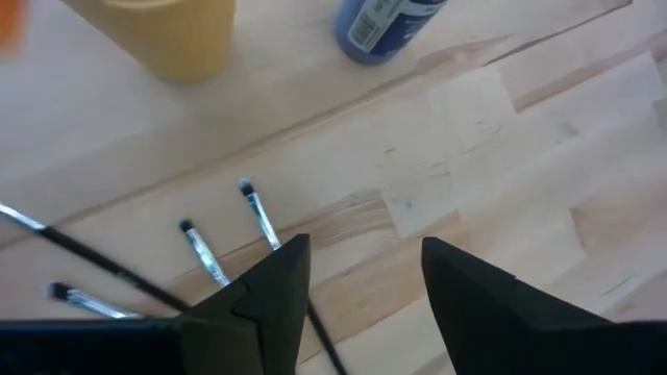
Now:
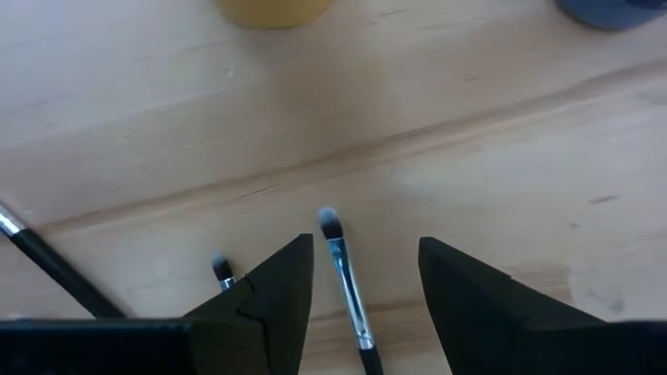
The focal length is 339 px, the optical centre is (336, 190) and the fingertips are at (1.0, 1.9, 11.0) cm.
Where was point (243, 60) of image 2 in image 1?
[176, 101]
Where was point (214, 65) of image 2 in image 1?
[157, 106]
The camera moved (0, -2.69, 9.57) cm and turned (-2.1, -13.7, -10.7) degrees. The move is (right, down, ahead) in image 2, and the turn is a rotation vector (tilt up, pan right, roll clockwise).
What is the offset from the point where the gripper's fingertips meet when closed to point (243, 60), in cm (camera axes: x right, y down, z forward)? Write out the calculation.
Same point in image 1: (176, 101)
Lens distortion: small
Corrected for the turn = (176, 101) rotated by (2.1, 13.7, 10.7) degrees = (284, 75)
Parallax in x = 284 - 243 = 41 px
Pixels from centre = 284 - 336 = -52 px
Depth = (focal length × move right - pixels from centre × move ahead) / parallax = (339 × 0 - (-52) × 9.57) / 41 = (0 - (-497.64)) / 41 = 497.64 / 41 = 12.1 cm
Right of the camera = (x - centre x) × depth / focal length = (243 - 336) × 12.1 / 339 = -3.3 cm
Down from the camera = (y - centre y) × depth / focal length = (60 - 190) × 12.1 / 339 = -4.6 cm
Offset = (right, down, depth) - fingertips = (-3.3, -4.6, 12.1) - (1.0, 1.9, 11.0) = (-4.3, -6.5, 1.1) cm
Between the fingers? no
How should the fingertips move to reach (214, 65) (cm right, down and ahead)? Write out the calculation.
Same point in image 1: (157, 106)
Lens distortion: small
Corrected for the turn = (157, 106) rotated by (2.1, 13.7, 10.7) degrees = (267, 78)
Parallax in x = 267 - 214 = 53 px
Pixels from centre = 267 - 336 = -69 px
Depth = (focal length × move right - pixels from centre × move ahead) / parallax = (339 × 0 - (-69) × 9.57) / 53 = (0 - (-660.33)) / 53 = 660.33 / 53 = 12.5 cm
Right of the camera = (x - centre x) × depth / focal length = (214 - 336) × 12.5 / 339 = -4.5 cm
Down from the camera = (y - centre y) × depth / focal length = (65 - 190) × 12.5 / 339 = -4.6 cm
Offset = (right, down, depth) - fingertips = (-4.5, -4.6, 12.5) - (1.0, 1.9, 11.0) = (-5.5, -6.5, 1.5) cm
Between the fingers? no
